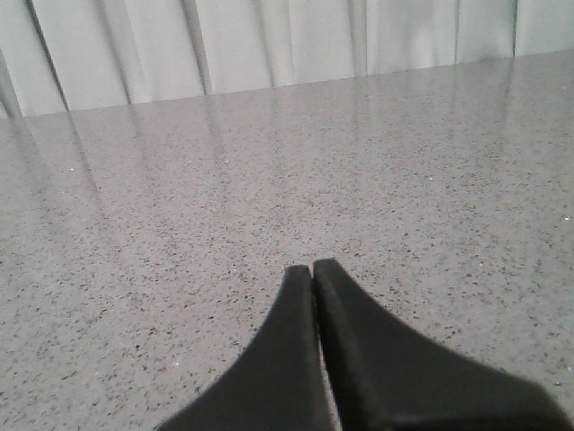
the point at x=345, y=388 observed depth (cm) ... 7.8
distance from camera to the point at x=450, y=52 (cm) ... 71.3
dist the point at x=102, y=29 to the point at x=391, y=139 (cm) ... 48.5
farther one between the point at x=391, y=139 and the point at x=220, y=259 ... point at x=391, y=139
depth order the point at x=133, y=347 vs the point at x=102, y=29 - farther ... point at x=102, y=29
